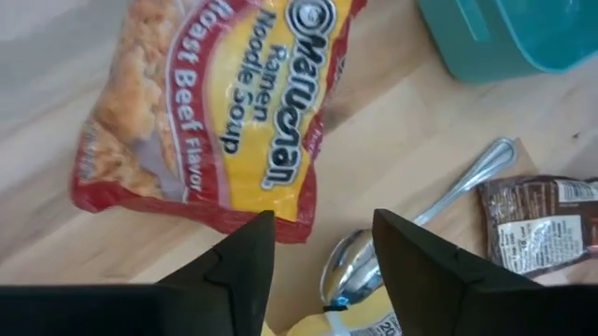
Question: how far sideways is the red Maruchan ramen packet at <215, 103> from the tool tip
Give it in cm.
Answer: Best guess: 4.5 cm left.

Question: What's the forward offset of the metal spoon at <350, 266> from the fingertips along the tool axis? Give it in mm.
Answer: Still 42 mm.

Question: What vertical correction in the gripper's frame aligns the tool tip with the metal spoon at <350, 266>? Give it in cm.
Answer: Shift 5.1 cm down.

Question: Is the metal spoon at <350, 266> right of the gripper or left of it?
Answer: Right, that's it.

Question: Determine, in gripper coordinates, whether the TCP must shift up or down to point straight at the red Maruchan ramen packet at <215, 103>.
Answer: It's up in the gripper's frame.

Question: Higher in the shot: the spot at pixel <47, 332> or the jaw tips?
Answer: In the shot, the jaw tips appear higher than the spot at pixel <47, 332>.

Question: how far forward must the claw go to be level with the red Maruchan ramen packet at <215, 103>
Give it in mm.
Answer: The red Maruchan ramen packet at <215, 103>: 30 mm.

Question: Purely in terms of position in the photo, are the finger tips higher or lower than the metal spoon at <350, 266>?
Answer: In the photo, the finger tips appear higher than the metal spoon at <350, 266>.

